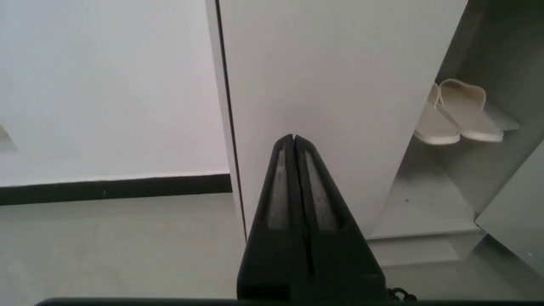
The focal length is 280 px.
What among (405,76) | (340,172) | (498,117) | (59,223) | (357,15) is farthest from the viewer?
(59,223)

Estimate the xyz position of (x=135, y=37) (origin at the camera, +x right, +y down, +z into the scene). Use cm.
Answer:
(-25.0, -21.8, 51.0)

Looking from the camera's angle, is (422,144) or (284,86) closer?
(284,86)

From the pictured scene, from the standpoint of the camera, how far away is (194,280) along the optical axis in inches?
24.10

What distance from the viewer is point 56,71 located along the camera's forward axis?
1.774ft

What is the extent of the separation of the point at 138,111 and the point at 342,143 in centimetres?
46.6

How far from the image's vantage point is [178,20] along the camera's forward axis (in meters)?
0.496

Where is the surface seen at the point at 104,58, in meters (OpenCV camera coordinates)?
(-0.320, -0.188, 0.530)

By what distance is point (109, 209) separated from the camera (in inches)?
29.26

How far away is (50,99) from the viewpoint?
576 mm

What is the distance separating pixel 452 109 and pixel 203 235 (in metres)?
0.589

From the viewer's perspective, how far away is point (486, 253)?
0.655 meters

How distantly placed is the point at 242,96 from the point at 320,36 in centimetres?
9.7

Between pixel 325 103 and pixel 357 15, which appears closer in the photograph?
pixel 357 15

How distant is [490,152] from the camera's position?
52.6 centimetres

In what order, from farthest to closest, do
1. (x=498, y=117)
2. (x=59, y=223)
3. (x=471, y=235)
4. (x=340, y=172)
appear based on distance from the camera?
(x=59, y=223) → (x=471, y=235) → (x=498, y=117) → (x=340, y=172)

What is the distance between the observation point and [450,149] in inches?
24.94

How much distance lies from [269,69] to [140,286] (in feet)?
1.867

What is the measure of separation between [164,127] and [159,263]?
0.312 meters

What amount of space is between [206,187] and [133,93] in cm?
30.2

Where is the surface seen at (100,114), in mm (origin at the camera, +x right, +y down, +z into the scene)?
(-374, -92, 607)

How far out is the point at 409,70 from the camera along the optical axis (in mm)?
297

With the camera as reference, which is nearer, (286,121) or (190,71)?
(286,121)
